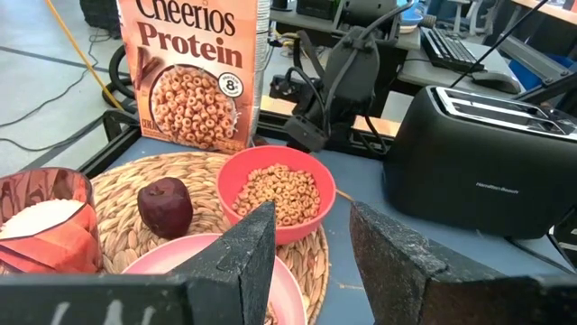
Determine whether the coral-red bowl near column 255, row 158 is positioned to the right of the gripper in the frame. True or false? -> false
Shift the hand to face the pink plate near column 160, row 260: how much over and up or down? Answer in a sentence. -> Jog 15 cm to the left and 15 cm down.
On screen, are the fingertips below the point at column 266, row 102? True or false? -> True.
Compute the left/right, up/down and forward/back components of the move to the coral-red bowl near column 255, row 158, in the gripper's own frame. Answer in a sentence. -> The TCP reaches the coral-red bowl near column 255, row 158 after a tool-frame translation of 6 cm to the left, 8 cm down and 30 cm forward.
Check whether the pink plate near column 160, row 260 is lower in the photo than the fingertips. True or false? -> True.
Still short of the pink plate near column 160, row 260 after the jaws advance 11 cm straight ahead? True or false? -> true
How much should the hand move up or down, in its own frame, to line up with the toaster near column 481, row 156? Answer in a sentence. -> For the arm to point straight at the toaster near column 481, row 156, its up/down shift in the gripper frame is 6 cm down.
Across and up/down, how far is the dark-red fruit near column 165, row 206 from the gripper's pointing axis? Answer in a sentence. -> To center the dark-red fruit near column 165, row 206 on the tool axis, the gripper moves 15 cm to the left and 10 cm down.
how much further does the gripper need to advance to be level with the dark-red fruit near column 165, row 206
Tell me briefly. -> Roughly 19 cm.
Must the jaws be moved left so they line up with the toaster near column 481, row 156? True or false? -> false
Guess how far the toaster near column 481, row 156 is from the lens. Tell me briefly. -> Close to 37 cm.
